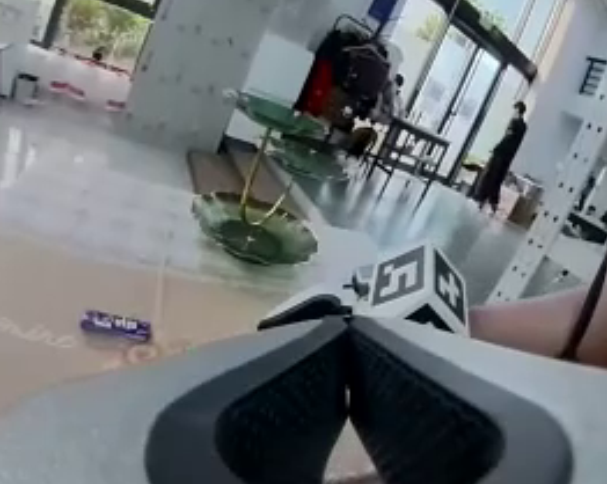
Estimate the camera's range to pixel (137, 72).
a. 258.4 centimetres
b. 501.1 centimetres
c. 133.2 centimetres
a
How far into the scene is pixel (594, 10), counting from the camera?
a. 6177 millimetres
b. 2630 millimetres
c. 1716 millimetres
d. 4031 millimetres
d
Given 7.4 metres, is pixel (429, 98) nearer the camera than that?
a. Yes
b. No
a
